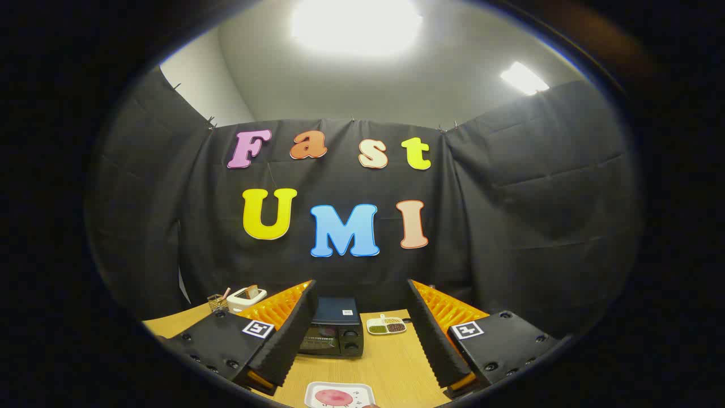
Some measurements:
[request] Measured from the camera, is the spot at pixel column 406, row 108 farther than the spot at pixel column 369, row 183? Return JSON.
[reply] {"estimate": true}
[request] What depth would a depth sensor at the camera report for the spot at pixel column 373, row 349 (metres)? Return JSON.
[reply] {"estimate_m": 0.456}
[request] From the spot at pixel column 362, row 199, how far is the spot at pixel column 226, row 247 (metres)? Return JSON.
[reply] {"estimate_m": 0.885}
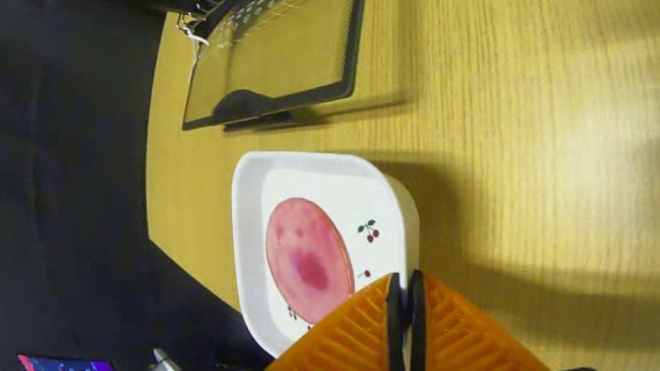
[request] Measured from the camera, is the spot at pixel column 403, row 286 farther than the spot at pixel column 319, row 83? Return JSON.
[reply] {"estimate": false}
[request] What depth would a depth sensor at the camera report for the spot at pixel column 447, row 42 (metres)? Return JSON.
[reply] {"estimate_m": 0.177}
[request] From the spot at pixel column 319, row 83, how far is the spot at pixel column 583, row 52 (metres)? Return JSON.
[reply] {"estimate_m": 0.130}
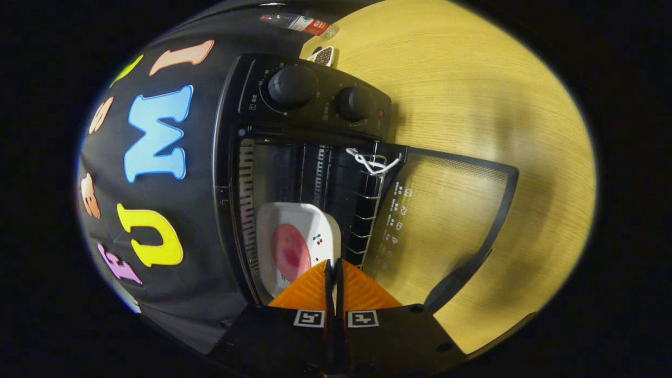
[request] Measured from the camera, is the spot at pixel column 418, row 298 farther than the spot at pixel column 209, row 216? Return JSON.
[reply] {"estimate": false}
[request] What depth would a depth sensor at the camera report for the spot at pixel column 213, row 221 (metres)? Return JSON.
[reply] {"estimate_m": 0.549}
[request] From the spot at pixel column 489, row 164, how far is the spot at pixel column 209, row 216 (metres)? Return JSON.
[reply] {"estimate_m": 0.758}
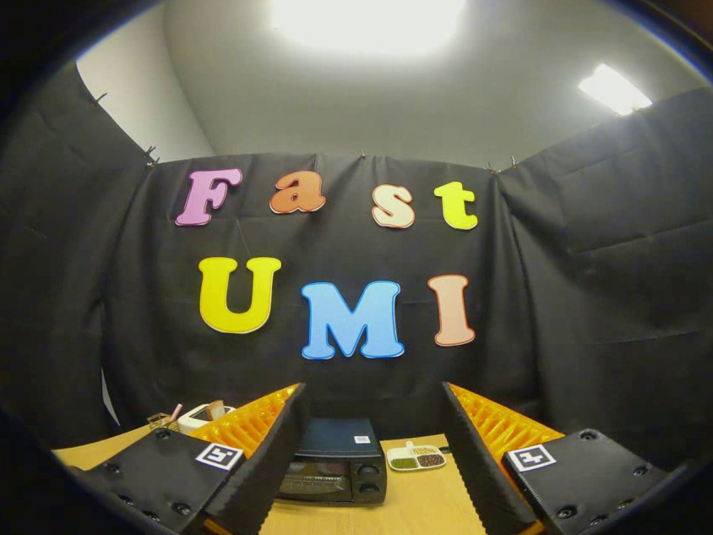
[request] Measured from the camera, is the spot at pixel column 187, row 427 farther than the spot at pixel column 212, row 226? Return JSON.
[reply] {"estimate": false}
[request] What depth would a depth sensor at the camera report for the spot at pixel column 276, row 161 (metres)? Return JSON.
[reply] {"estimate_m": 1.327}
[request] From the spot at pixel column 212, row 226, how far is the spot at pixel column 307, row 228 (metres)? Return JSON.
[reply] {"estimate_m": 0.439}
